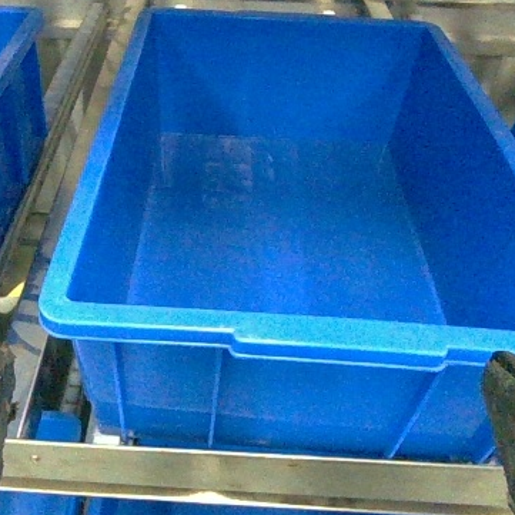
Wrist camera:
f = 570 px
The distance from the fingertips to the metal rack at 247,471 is 34.5 centimetres.
